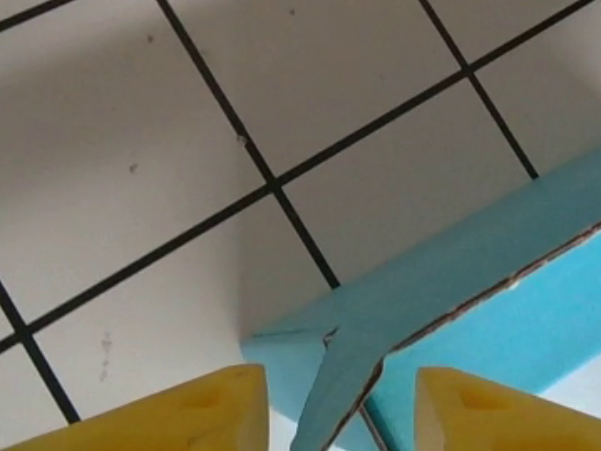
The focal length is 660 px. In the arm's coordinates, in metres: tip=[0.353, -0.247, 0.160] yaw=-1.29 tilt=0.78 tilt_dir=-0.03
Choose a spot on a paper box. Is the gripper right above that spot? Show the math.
Paper box: pixel (531, 285)
Spot straight below the gripper: (214, 362)
Error right in the image ≈ 0.044 m
Error up in the image ≈ 0.018 m
Image right, in the arm's axes = (cos(yaw), sin(yaw)) = (cos(-1.29), sin(-1.29)) = (0.277, -0.961)
Image up, in the arm's axes = (-sin(yaw), cos(yaw)) = (0.961, 0.277)
Move = error right × image right + error up × image up = 0.044 × (0.277, -0.961) + 0.018 × (0.961, 0.277) = (0.029, -0.037) m
Target = tip + move = (0.353, -0.247) + (0.029, -0.037) = (0.382, -0.284) m
Distance to move = √(0.029² + (-0.037)²) = 0.047 m
Lined up (within 0.02 m)? 0.047 ≥ 0.02, so no
